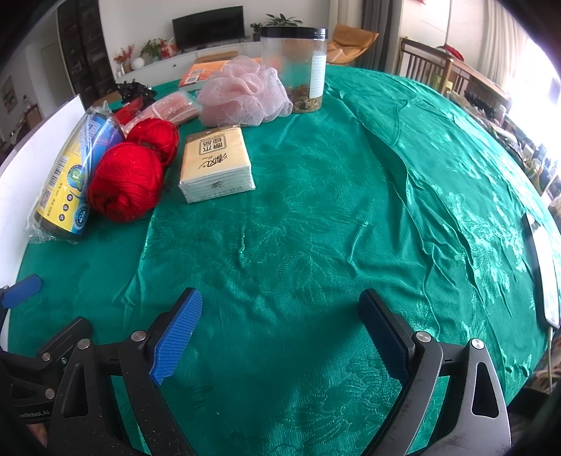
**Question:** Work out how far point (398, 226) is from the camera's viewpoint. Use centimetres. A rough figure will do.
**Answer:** 14 cm.

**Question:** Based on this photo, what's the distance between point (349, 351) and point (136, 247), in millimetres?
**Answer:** 156 mm.

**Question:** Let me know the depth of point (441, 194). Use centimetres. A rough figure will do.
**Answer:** 16 cm.

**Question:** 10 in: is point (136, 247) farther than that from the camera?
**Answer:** Nope.

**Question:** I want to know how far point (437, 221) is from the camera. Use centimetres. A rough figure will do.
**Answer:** 14 cm.

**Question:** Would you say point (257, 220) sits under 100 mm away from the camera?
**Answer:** Nope.

